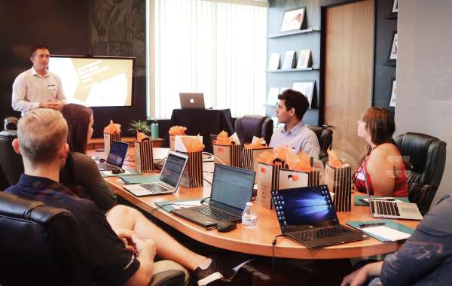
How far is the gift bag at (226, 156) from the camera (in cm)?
347.5
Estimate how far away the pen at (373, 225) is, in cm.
223.2
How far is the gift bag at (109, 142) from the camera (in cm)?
435.2
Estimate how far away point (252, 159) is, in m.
3.217
